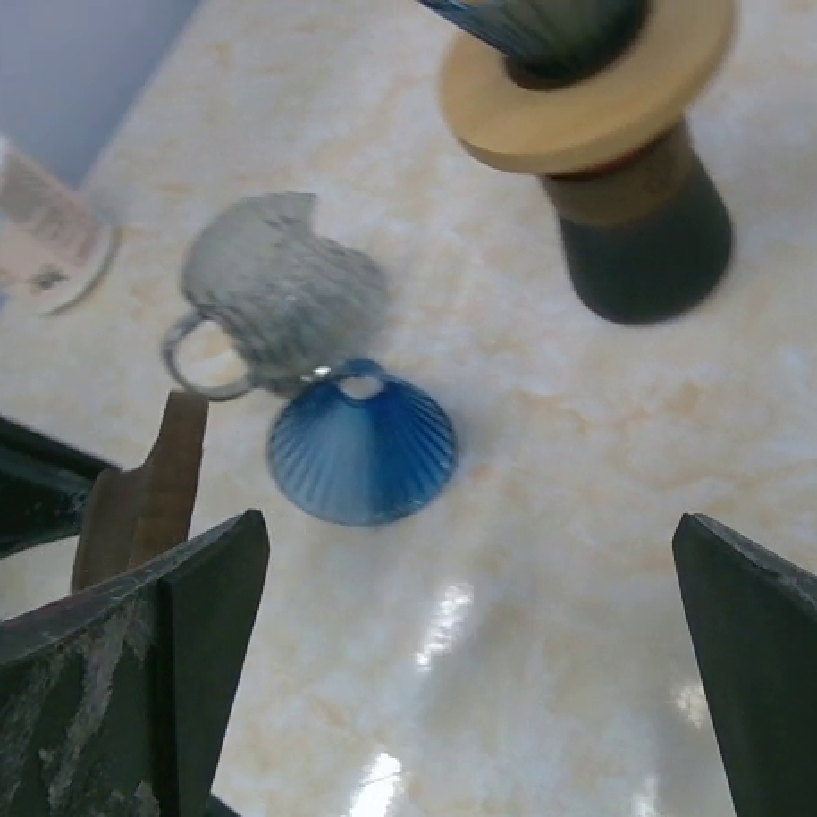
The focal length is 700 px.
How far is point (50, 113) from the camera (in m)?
0.72
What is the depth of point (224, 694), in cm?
12.4
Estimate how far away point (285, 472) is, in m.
0.36
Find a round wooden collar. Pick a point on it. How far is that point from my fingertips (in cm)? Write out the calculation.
Where the fingertips would meet: at (470, 530), depth: about 14.9 cm
Round wooden collar: at (546, 133), depth: about 25.6 cm
Forward = object depth - fingertip depth = 25.6 - 14.9 = 10.7 cm
Right of the fingertips: about 2.5 cm
Down from the fingertips: about -13.1 cm
Straight-line distance = sqrt(forward^2 + right^2 + down^2) = sqrt(10.7^2 + 2.5^2 + (-13.1)^2) = 17.1 cm
